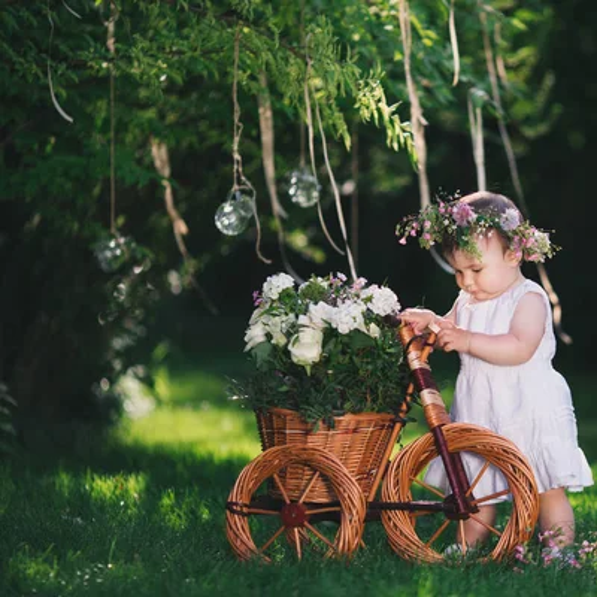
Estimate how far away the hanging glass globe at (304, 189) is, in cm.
529.3
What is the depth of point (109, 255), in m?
5.465
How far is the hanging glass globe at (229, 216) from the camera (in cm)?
494.9
